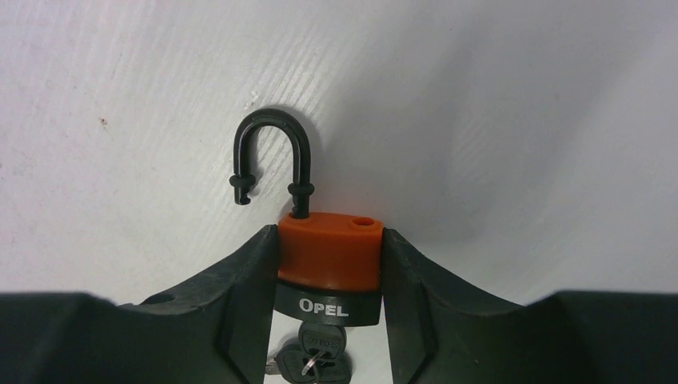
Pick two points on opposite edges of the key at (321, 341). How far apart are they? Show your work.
True span: about 2.2 cm
Edges: (299, 338), (345, 345)
Apparent span = sqrt((345 - 299)^2 + (345 - 338)^2) = 47 px
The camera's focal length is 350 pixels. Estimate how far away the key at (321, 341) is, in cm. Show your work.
Distance = focal length * true span / apparent span = 350 * 2.2 / 47 = 16.4 cm
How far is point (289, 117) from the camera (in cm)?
13.3
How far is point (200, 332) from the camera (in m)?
0.064
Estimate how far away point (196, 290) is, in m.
0.079
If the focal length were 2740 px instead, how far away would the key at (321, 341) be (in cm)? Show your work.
Distance = focal length * true span / apparent span = 2740 * 2.2 / 47 = 128.3 cm
